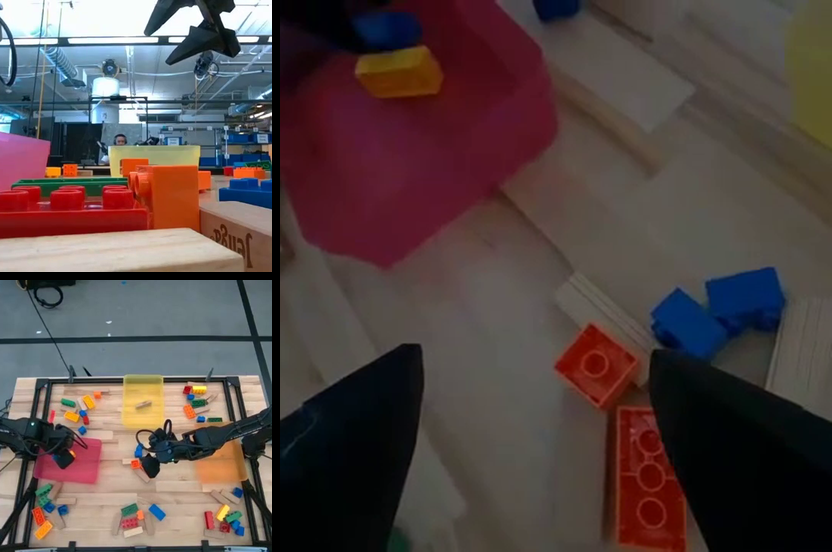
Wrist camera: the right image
camera range to the small red brick at 599,370: 25.3cm
the long red brick at 652,474 depth: 24.4cm
sensor-to-pixel 602,287 distance: 30.5cm
true distance the long red brick at 652,474 to the small red brick at 599,370: 5.4cm
pixel 400,173 to pixel 602,287 dist: 18.7cm
pixel 628,448 observed depth: 25.1cm
sensor-to-pixel 771,279 distance: 24.9cm
